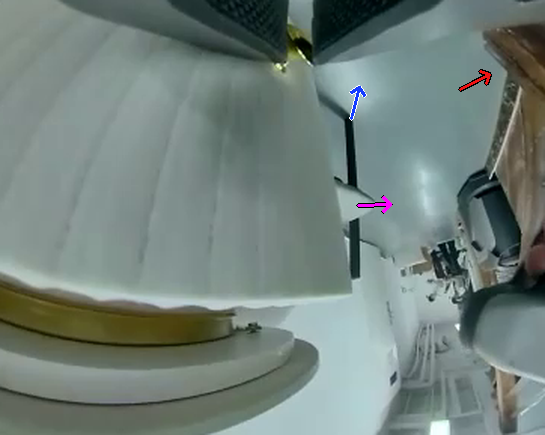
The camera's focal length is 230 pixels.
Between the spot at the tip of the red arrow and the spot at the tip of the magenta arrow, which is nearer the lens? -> the spot at the tip of the red arrow
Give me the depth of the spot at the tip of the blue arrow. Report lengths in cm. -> 73.5 cm
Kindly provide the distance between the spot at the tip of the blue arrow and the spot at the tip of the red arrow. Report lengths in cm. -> 59.3 cm
